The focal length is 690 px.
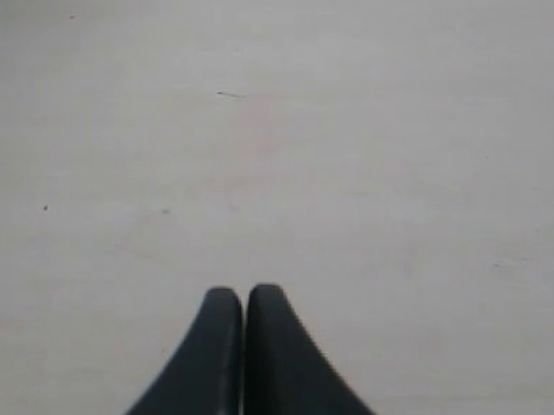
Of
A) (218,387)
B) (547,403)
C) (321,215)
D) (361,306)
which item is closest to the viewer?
(218,387)

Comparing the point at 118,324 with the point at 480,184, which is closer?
the point at 118,324

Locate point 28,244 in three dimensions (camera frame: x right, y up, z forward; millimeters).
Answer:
(-140, -21, 388)

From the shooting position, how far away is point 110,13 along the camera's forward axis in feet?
1.979

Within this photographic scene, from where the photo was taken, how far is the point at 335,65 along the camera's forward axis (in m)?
0.491

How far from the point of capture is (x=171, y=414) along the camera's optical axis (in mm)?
79

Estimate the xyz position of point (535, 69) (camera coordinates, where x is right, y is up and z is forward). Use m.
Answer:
(0.169, 0.091, 0.458)

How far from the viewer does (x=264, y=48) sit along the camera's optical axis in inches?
20.57

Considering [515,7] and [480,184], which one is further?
[515,7]

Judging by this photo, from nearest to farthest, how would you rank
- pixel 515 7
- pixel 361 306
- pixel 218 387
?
pixel 218 387 < pixel 361 306 < pixel 515 7

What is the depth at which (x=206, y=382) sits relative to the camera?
0.086 m

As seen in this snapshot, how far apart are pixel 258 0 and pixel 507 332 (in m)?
0.378

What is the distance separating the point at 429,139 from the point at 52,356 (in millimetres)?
242

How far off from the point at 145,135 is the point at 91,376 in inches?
7.27

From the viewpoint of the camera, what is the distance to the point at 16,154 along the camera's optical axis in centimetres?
45.5

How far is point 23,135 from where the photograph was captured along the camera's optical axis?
0.471 meters

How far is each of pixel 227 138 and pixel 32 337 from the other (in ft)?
0.563

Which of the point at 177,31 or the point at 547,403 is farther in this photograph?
the point at 177,31

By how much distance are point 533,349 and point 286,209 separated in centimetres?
14.3

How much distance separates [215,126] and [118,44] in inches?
6.23

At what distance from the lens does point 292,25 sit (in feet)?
1.785

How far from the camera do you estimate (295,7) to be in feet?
1.858

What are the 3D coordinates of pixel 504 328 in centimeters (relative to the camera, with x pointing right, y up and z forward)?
(9.9, -5.2, 31.2)
